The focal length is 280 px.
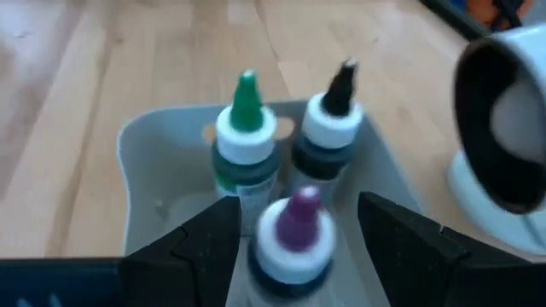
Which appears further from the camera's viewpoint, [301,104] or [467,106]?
[467,106]

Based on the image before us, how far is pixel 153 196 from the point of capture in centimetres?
17.3

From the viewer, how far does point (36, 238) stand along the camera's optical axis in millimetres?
180

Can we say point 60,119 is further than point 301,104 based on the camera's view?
Yes

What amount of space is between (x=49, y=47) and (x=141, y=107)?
153 mm

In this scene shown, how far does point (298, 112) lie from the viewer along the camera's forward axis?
16.9 cm

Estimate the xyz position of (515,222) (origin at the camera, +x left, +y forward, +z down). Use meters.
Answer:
(-0.189, 0.214, 0.053)

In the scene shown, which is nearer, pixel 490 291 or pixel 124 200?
pixel 490 291

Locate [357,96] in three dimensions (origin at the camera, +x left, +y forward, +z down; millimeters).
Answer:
(-93, 307, -64)

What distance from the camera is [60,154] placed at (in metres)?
0.222

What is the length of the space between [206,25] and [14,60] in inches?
8.43

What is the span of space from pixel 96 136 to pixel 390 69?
0.332 meters

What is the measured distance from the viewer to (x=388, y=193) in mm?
148

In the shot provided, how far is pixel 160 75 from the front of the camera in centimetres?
29.6

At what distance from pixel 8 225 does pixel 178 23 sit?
29.2 cm

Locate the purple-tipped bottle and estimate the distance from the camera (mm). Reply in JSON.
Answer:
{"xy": [293, 234], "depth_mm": 88}

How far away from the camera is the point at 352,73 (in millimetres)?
120

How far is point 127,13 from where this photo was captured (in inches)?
14.63
